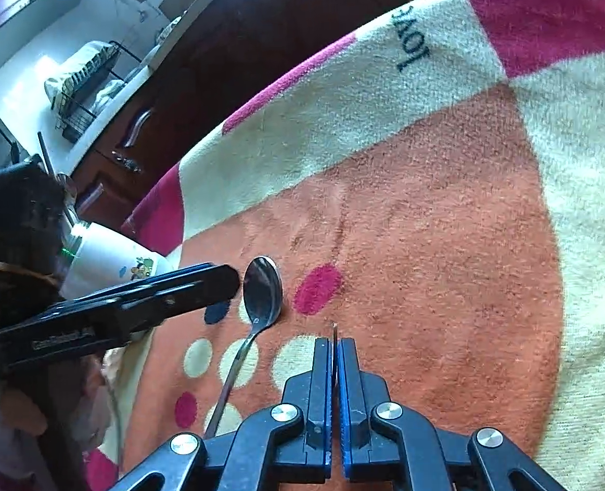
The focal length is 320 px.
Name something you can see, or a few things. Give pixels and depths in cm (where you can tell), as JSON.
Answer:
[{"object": "thin fork", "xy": [335, 331]}, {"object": "spoon", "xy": [262, 293], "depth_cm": 18.6}]

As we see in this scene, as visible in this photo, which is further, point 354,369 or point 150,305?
point 150,305

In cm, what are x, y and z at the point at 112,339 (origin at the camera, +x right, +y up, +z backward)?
(-7.9, -3.7, -11.2)

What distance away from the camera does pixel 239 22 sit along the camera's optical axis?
78.0 centimetres

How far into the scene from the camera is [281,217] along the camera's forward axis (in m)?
0.233

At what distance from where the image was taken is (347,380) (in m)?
0.091

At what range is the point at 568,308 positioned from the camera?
0.079 meters

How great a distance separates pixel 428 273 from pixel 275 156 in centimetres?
16.8

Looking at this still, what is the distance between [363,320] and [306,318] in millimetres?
36

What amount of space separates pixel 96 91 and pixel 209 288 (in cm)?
170.1

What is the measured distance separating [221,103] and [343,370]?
119.3 centimetres

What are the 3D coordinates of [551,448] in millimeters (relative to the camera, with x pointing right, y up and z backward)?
(74, -60, -59)

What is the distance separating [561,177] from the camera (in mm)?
100

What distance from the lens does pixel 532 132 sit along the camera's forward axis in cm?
11.6

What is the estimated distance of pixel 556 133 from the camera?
0.349 feet

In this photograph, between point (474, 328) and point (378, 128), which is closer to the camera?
point (474, 328)

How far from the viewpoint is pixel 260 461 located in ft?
0.196

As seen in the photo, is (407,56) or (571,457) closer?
(571,457)
